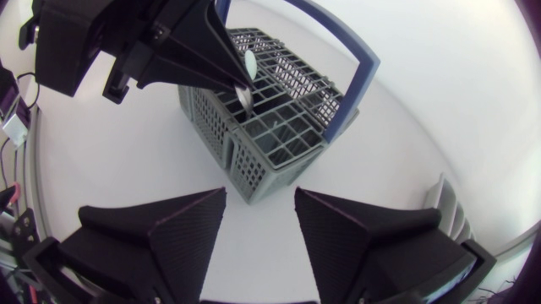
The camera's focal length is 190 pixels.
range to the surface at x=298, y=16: 63cm.
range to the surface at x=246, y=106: 16cm.
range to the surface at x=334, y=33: 11cm.
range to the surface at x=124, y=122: 26cm.
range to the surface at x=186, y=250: 7cm.
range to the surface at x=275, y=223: 24cm.
